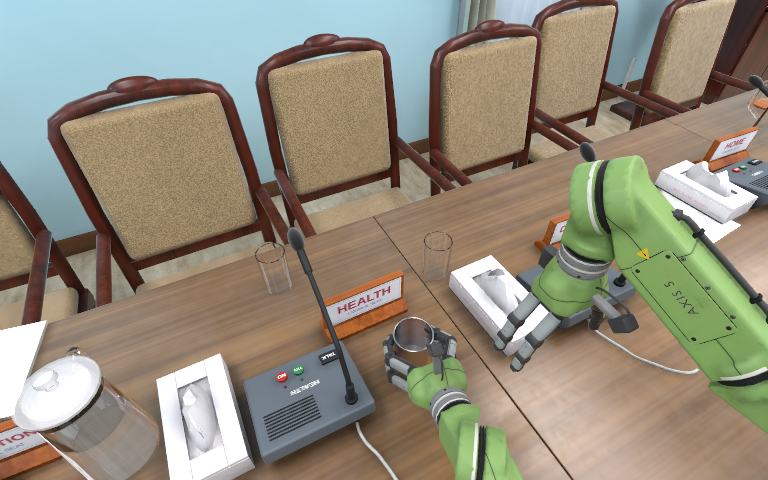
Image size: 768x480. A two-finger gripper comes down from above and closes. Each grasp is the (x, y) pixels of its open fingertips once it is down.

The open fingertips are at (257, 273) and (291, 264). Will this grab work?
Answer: Yes

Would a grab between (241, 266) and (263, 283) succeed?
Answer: No

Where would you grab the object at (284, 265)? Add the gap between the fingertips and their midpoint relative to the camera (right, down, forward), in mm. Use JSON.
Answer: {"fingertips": [[255, 276], [294, 264]], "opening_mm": 82, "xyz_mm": [-230, 64, 876]}

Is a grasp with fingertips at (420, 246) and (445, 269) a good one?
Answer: Yes

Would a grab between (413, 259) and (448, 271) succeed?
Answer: No

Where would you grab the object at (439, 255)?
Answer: [[415, 253], [456, 262]]

